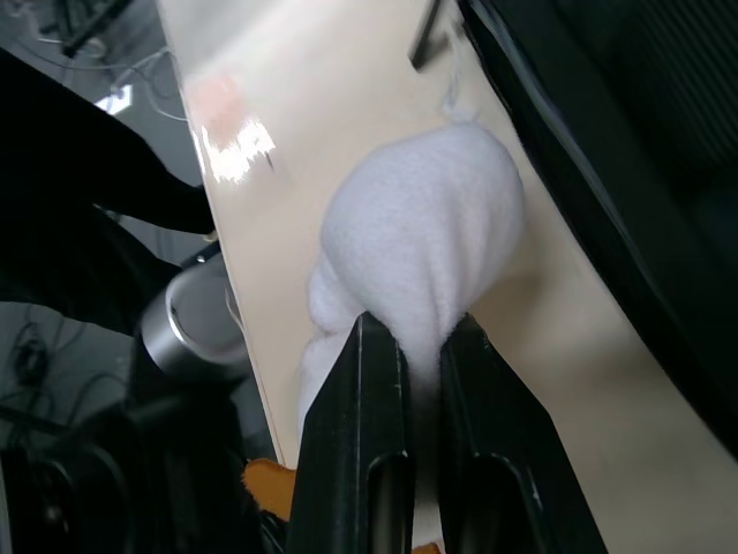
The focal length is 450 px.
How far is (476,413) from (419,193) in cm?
3.9

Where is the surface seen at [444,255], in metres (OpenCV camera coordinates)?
(0.013, -0.003, 0.078)

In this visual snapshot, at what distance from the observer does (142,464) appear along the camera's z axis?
0.852 ft

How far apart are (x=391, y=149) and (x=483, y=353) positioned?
4.5cm

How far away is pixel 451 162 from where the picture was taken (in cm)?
8.5

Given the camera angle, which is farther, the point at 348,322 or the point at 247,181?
the point at 247,181

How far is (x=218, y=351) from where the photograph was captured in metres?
0.342

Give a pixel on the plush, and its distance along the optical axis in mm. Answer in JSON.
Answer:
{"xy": [421, 247], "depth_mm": 78}

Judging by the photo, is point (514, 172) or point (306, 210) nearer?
point (514, 172)

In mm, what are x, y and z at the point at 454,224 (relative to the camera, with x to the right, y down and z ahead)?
(15, -9, 80)

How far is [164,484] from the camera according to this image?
0.863 feet

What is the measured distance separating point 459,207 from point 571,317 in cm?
4.6

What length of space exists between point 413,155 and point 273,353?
0.339ft

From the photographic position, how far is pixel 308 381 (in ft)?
0.346

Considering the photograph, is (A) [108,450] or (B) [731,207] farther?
(A) [108,450]

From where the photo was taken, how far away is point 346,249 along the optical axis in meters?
0.084

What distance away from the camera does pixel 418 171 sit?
0.084 metres

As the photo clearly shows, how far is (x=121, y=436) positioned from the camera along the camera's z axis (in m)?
0.263
